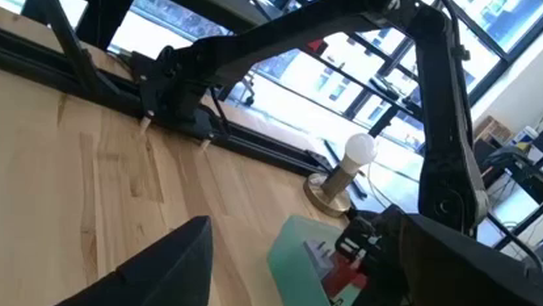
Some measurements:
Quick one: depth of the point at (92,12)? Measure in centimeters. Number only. 86.2
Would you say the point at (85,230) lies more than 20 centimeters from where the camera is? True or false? true
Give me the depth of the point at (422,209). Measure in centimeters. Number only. 42.9
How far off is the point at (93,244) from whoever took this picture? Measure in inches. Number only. 16.4
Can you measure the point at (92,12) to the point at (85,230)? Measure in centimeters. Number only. 59.4
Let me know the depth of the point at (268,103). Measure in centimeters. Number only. 349.2
